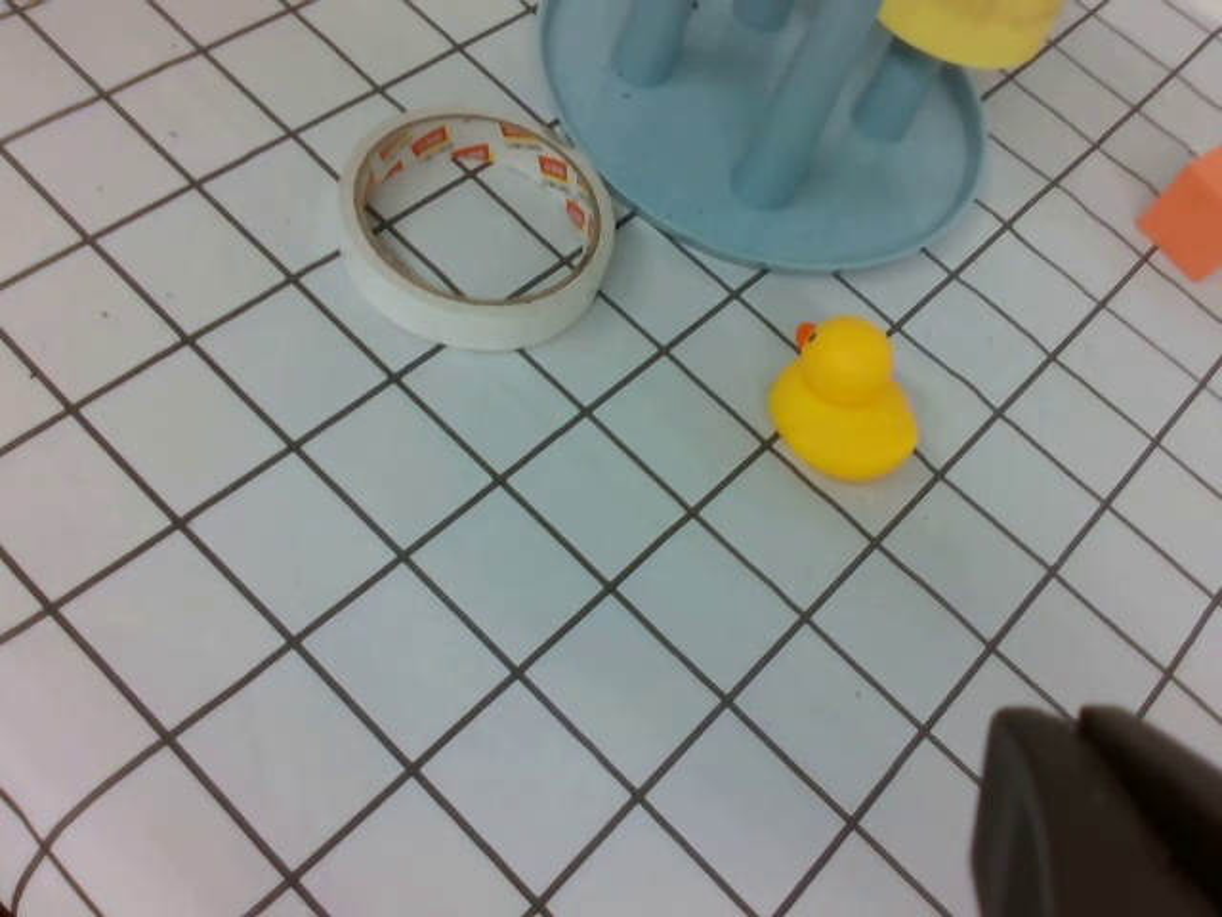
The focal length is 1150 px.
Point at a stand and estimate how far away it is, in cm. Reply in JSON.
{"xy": [839, 218], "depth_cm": 43.5}
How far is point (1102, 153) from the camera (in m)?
0.49
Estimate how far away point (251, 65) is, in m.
0.41
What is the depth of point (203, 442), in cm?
33.7
